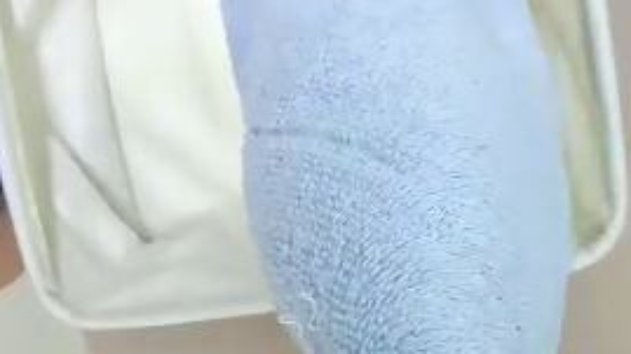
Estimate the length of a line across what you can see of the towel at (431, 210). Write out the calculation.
Actual span ~ 5.9 cm
Opposite edges: (254, 234), (566, 193)
Span in the image = sqrt((566 - 254)**2 + (234 - 193)**2) = 315 px
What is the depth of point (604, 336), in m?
0.51
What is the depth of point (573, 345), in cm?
51.4
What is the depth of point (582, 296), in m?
0.51
